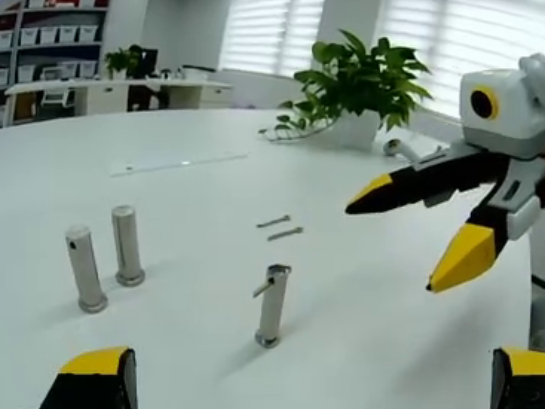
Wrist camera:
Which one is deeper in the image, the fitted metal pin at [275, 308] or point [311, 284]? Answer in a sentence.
Between point [311, 284] and the fitted metal pin at [275, 308], the greater distance from the camera belongs to point [311, 284].

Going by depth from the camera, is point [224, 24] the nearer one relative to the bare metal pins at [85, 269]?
No

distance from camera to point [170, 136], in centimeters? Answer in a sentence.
From the lens, point [170, 136] is about 73 cm away.

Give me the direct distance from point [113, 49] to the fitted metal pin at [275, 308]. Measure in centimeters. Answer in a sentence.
The real-world distance between point [113, 49] and the fitted metal pin at [275, 308] is approximately 540 cm.

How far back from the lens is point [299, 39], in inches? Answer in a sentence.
Looking through the camera, point [299, 39] is about 122 in away.

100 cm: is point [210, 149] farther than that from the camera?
No

